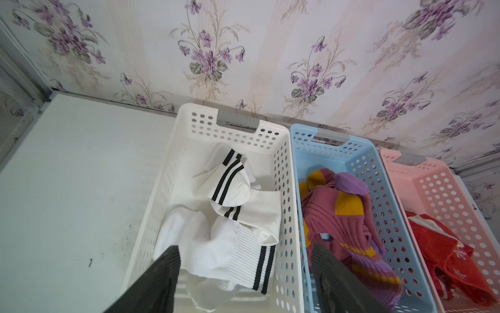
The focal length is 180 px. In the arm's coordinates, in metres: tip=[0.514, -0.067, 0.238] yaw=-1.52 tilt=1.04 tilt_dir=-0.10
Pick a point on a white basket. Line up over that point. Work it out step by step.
White basket: pixel (197, 135)
Going straight down, the gripper lands at: (217, 262)
Offset right in the image ≈ -0.056 m
Offset up in the image ≈ 0.216 m
Image right, in the arm's axes = (cos(yaw), sin(yaw)) = (cos(-1.52), sin(-1.52)) = (0.051, -0.999)
Image up, in the arm's axes = (-sin(yaw), cos(yaw)) = (0.999, 0.051)
Move = offset right × image right + offset up × image up = -0.056 × (0.051, -0.999) + 0.216 × (0.999, 0.051) = (0.213, 0.067) m
Goal = tip + move = (0.514, -0.067) + (0.213, 0.067) = (0.727, 0.000) m
Distance to move = √(0.213² + 0.067²) = 0.223 m
Already lined up (within 0.02 m)? 0.223 ≥ 0.02, so no
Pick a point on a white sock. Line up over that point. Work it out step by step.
White sock: pixel (259, 213)
Going straight down, the gripper lands at: (217, 262)
Offset right in the image ≈ 0.064 m
Offset up in the image ≈ 0.066 m
Image right, in the arm's axes = (cos(yaw), sin(yaw)) = (cos(-1.52), sin(-1.52)) = (0.051, -0.999)
Image up, in the arm's axes = (-sin(yaw), cos(yaw)) = (0.999, 0.051)
Move = offset right × image right + offset up × image up = 0.064 × (0.051, -0.999) + 0.066 × (0.999, 0.051) = (0.069, -0.061) m
Goal = tip + move = (0.514, -0.067) + (0.069, -0.061) = (0.583, -0.128) m
Distance to move = √(0.069² + (-0.061)²) = 0.092 m
Already lined up (within 0.02 m)? 0.092 ≥ 0.02, so no
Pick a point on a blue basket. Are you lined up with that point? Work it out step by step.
Blue basket: pixel (341, 152)
Going straight down, the gripper lands at: (217, 262)
Offset right in the image ≈ 0.283 m
Offset up in the image ≈ 0.218 m
Image right, in the arm's axes = (cos(yaw), sin(yaw)) = (cos(-1.52), sin(-1.52)) = (0.051, -0.999)
Image up, in the arm's axes = (-sin(yaw), cos(yaw)) = (0.999, 0.051)
Move = offset right × image right + offset up × image up = 0.283 × (0.051, -0.999) + 0.218 × (0.999, 0.051) = (0.232, -0.272) m
Goal = tip + move = (0.514, -0.067) + (0.232, -0.272) = (0.746, -0.339) m
Distance to move = √(0.232² + (-0.272)²) = 0.358 m
Lined up (within 0.02 m)? 0.358 ≥ 0.02, so no
